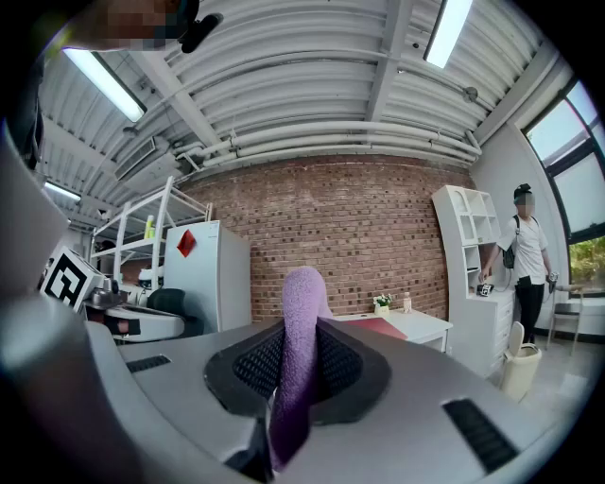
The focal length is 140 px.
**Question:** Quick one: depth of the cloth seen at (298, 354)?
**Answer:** Approximately 0.09 m.

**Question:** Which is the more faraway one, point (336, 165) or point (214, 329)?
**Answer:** Point (336, 165) lies farther out.

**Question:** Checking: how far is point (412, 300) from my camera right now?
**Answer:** I'd estimate 1.20 m.

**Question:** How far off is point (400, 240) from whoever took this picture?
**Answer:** 1.32 m.

